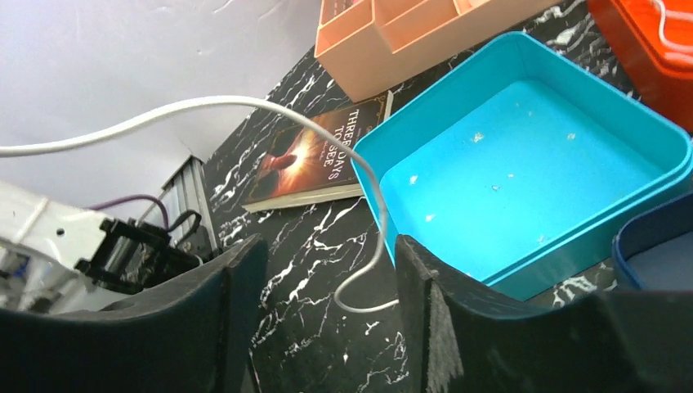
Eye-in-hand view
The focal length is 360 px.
Determine whether the book at x=304, y=175 lies to the left or right of the gripper fingers in image coordinates. Answer: Left
Does the orange tray at x=627, y=18 fall inside a 0.5 metres radius around the gripper's fingertips? Answer: Yes
What is the depth of the orange tray at x=627, y=18 relative to the book at x=304, y=175, as seen from the camera: closer or farther? Answer: Closer
What vertical direction in the picture is the orange tray at x=627, y=18 from the book at x=304, y=175, up or down? Answer: Up
